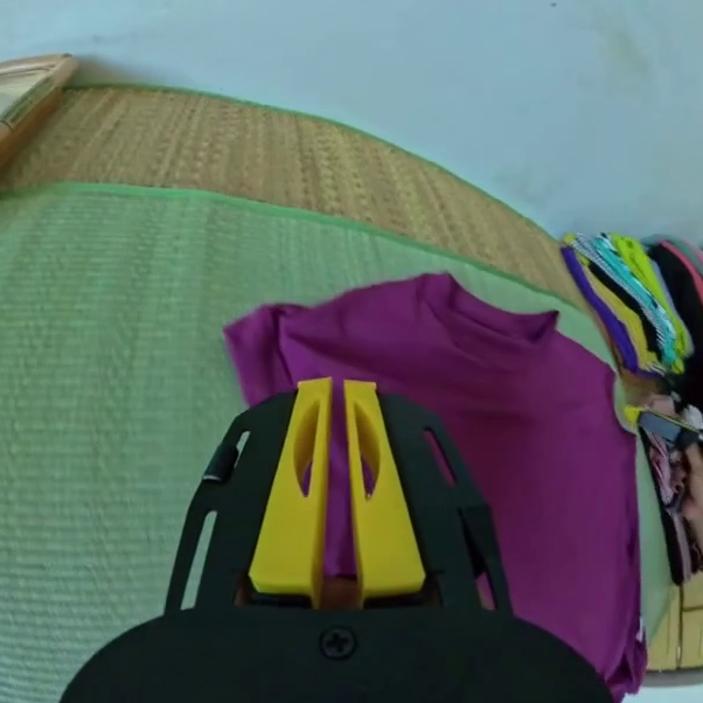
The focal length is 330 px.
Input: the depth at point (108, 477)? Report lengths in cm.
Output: The depth is 15.5 centimetres.
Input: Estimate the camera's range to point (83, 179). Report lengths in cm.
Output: Depth: 24.2 centimetres.
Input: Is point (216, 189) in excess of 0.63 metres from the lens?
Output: no
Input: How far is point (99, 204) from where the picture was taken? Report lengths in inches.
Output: 9.4 inches or so.
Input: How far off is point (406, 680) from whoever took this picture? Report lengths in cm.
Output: Close to 3.5 centimetres.
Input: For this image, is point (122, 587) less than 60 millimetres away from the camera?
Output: no
